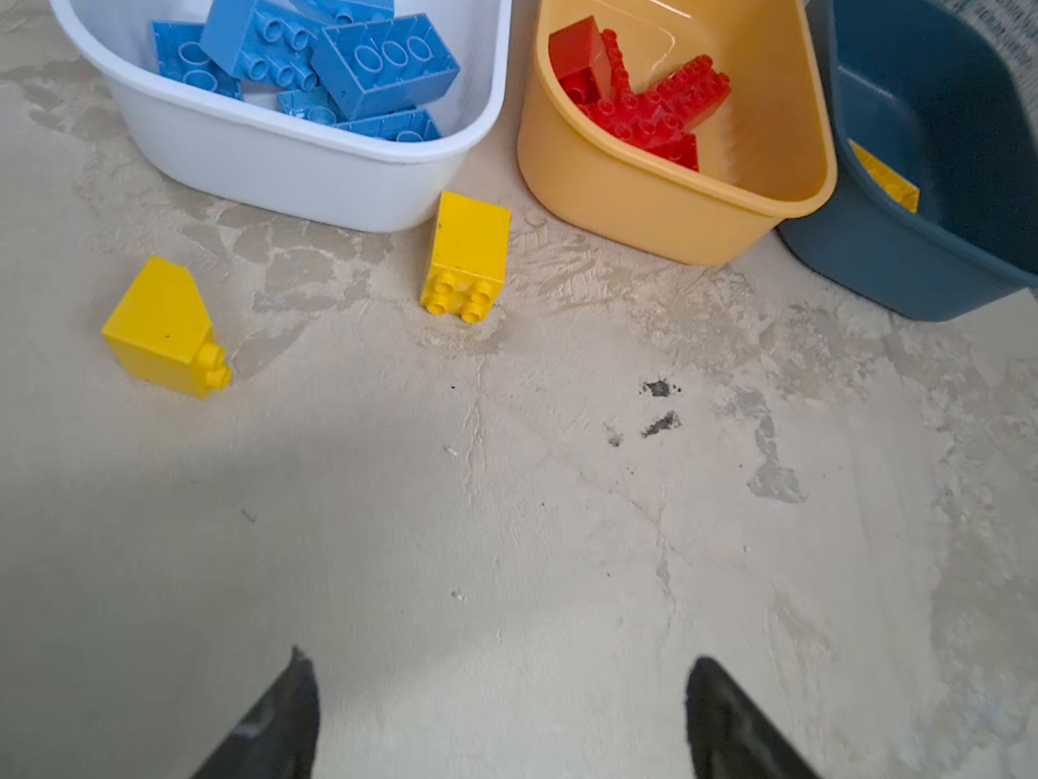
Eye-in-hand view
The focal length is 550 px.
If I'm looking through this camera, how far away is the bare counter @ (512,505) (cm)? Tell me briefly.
Estimated at 22.8 cm.
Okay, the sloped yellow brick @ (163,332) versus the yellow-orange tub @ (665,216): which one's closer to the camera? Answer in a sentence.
Pretty sure it's the sloped yellow brick.
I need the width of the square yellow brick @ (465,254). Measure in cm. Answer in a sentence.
It measures about 3.2 cm.
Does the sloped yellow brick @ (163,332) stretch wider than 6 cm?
No.
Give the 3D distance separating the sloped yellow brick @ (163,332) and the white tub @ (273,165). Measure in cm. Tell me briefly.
Estimated: 7.2 cm.
